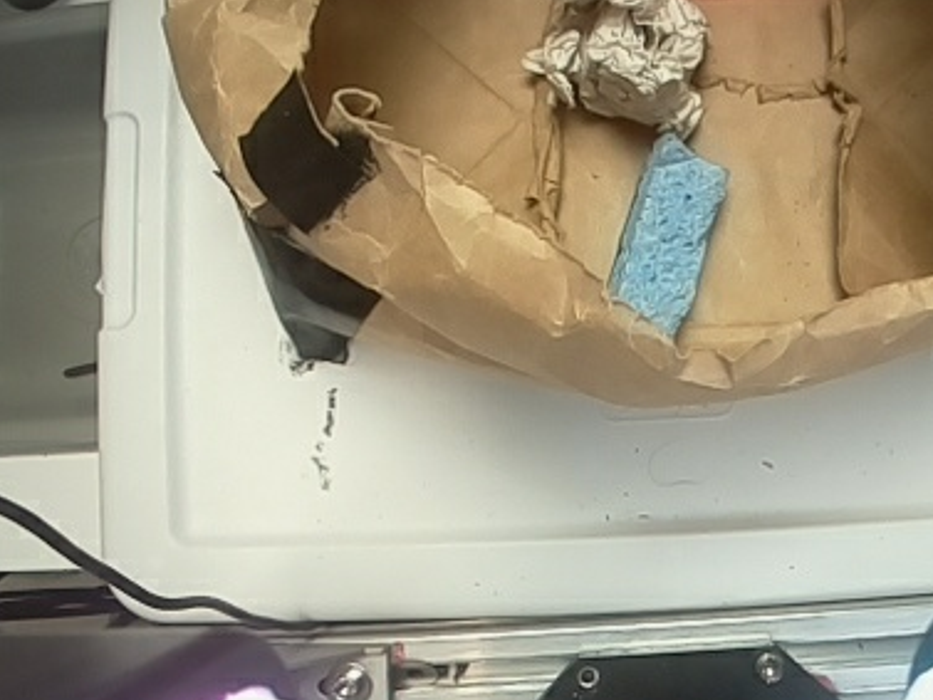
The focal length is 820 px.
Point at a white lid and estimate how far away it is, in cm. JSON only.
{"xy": [691, 481], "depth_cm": 28.6}
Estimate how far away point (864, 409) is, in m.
0.29
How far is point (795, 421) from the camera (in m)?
0.29
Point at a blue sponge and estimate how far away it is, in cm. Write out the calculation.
Location: (671, 231)
Endpoints: (624, 223), (705, 248)
Span in the image = sqrt((705 - 624)**2 + (248 - 223)**2) = 85 px
True span ~ 2.9 cm
Depth = focal length * true span / span in the image = 820 * 2.9 / 85 = 28.0 cm
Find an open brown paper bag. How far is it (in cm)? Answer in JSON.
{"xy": [456, 270], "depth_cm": 17.4}
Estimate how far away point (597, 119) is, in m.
0.30
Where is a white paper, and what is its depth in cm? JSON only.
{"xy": [619, 43], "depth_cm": 26.4}
